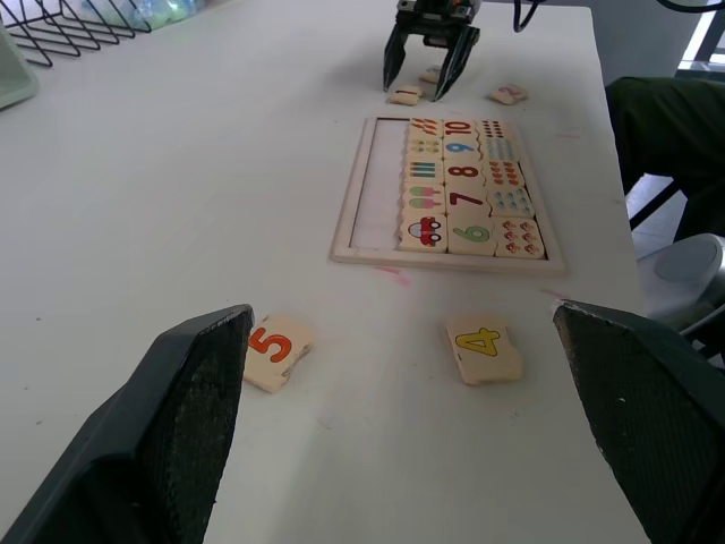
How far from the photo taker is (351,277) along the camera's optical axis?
0.250m

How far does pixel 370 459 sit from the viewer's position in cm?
17.2

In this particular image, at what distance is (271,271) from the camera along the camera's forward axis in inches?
10.01

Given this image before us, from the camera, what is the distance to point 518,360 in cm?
19.9

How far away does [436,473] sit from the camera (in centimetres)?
16.7

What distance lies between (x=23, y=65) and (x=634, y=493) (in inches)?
23.45

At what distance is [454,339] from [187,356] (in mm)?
158

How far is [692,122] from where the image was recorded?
821 mm

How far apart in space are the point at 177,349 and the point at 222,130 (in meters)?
0.359

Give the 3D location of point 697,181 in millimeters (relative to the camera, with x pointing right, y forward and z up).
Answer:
(630, 832, 167)

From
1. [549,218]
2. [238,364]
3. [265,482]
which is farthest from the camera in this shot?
[549,218]

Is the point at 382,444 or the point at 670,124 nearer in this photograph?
the point at 382,444

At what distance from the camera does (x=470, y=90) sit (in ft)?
1.493

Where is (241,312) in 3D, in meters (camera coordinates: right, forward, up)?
(-0.025, 0.092, -0.009)

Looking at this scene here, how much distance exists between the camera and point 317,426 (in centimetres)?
18.2

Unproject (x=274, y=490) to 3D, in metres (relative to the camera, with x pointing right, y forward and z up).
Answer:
(-0.033, 0.164, -0.081)

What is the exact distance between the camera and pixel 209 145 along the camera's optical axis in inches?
14.54

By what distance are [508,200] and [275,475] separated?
0.222m

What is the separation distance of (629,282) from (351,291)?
0.153 meters

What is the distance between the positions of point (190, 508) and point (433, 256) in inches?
8.10

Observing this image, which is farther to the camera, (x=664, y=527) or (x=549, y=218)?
(x=549, y=218)

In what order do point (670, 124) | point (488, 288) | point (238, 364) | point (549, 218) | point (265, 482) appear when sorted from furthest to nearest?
1. point (670, 124)
2. point (549, 218)
3. point (488, 288)
4. point (265, 482)
5. point (238, 364)

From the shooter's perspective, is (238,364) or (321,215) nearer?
(238,364)
